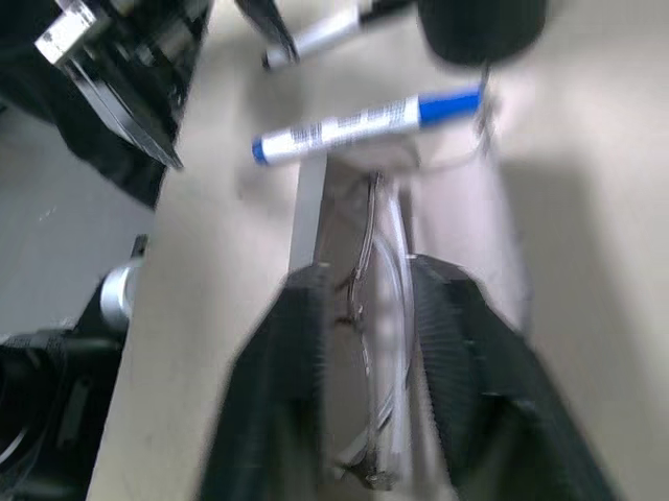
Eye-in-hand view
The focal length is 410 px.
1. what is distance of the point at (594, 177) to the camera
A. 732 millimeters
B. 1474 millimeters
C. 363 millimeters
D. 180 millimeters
D.
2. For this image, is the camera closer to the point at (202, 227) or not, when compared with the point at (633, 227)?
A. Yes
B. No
B.
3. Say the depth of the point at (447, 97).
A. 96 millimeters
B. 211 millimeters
B.
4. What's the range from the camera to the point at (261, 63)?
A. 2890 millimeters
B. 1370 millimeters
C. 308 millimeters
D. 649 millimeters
C.
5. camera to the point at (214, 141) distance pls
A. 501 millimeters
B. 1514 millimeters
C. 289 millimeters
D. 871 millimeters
C.
